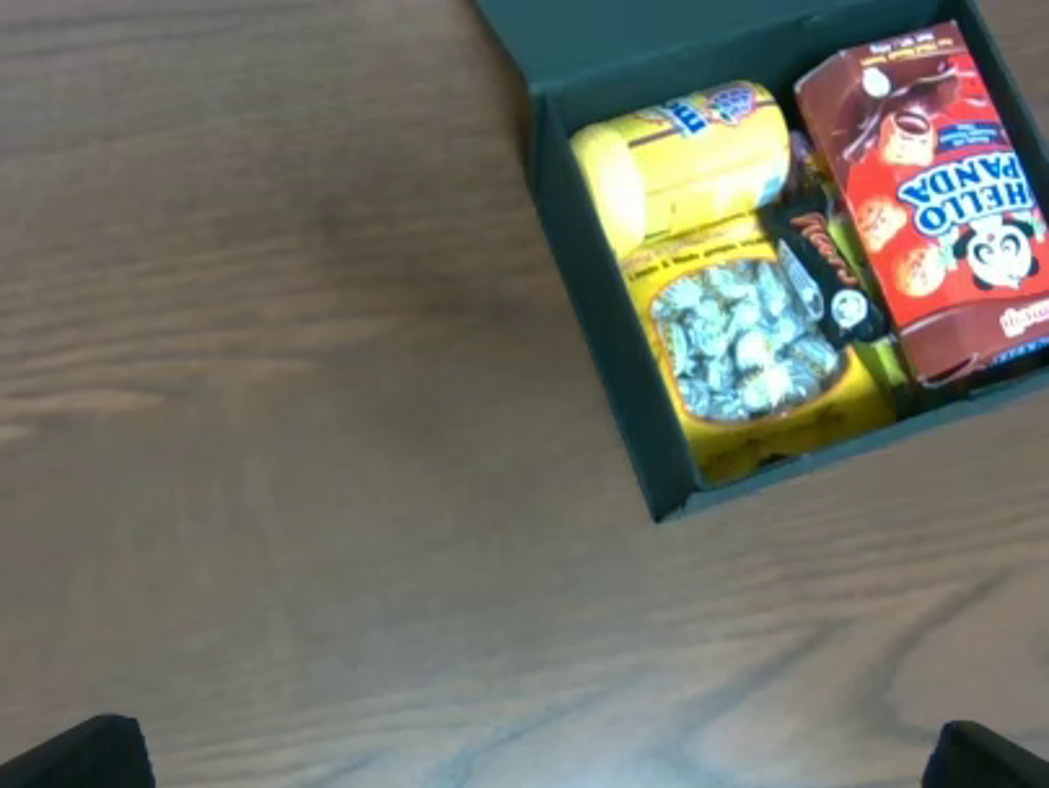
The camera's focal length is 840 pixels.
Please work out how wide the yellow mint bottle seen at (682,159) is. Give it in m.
0.053 m.
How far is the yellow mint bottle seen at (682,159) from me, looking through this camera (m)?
0.353 m.
